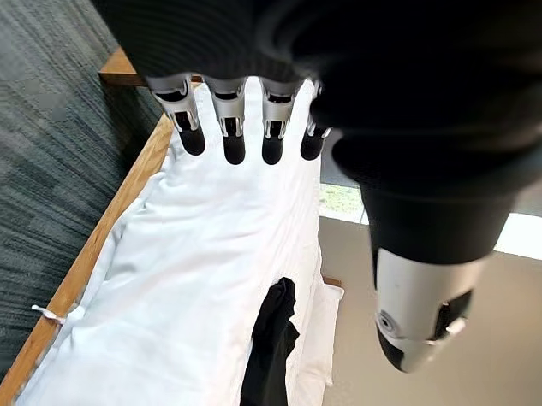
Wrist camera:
What's the distance to the surface at (48, 210) from the camera position (centimeters)? Number only.
64.5
Looking from the camera, how much further away is the surface at (4, 342) than the surface at (217, 352) (centimeters)? Number only.
21.5
am i right that the surface at (298, 32) is further from camera than the surface at (276, 235)
True or false?
False.
From the surface at (4, 342), how far is the surface at (298, 32) (centimeters)? Number only.
85.9
